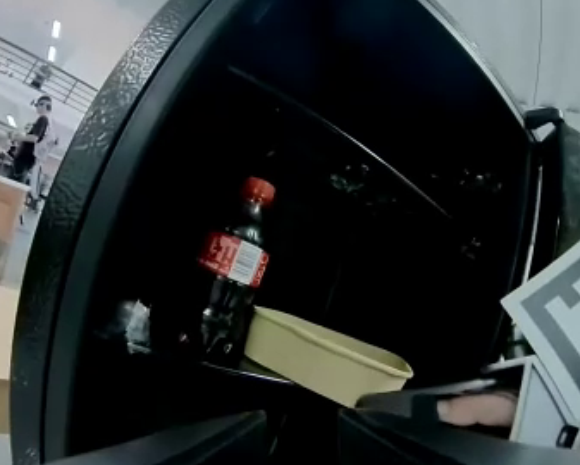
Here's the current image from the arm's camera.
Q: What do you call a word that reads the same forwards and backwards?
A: A palindrome
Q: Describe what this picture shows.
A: A dark compartment with a curved black frame holds a bottle of dark drink with a red cap and a pale yellow container, with a hand at the lower right and a bright room beyond at the left.
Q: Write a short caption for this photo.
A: A red-capped bottle and a pale yellow container inside a dark compartment.
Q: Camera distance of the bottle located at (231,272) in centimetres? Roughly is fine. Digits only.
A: 20
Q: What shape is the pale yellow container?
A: Long and shallow with rounded ends
